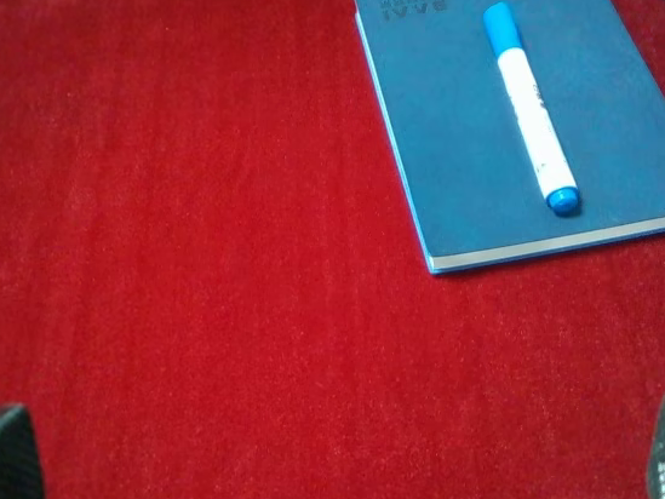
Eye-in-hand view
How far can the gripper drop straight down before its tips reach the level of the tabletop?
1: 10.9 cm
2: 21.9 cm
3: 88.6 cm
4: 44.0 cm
2

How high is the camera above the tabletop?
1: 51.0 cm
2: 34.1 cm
2

